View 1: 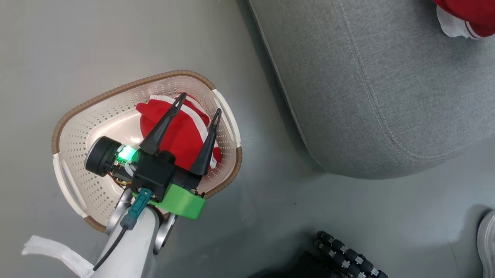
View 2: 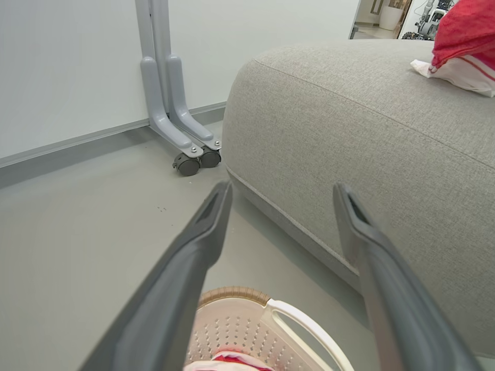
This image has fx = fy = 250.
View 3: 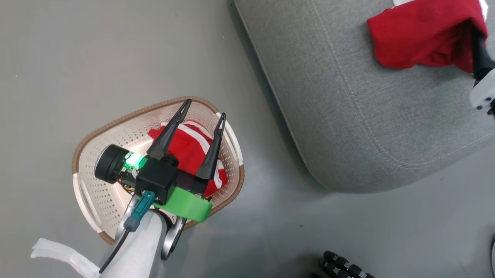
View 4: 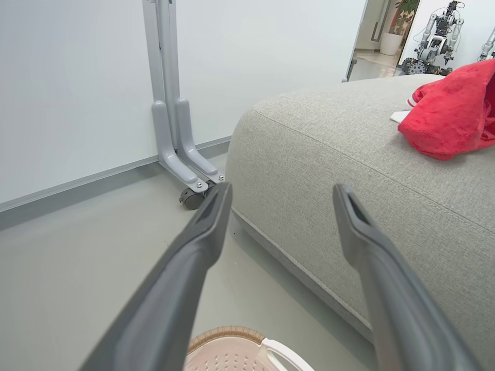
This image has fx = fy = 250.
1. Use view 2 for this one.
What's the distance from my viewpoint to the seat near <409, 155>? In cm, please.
25.7
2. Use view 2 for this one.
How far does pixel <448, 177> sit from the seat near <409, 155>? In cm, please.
4.4
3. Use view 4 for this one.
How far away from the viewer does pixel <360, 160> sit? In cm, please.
32.2
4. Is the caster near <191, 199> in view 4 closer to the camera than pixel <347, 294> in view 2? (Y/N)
N
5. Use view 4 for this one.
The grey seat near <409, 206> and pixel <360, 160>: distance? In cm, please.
8.4
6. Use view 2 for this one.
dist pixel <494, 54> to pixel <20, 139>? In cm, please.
80.8
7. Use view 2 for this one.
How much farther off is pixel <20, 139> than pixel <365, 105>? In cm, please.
24.4
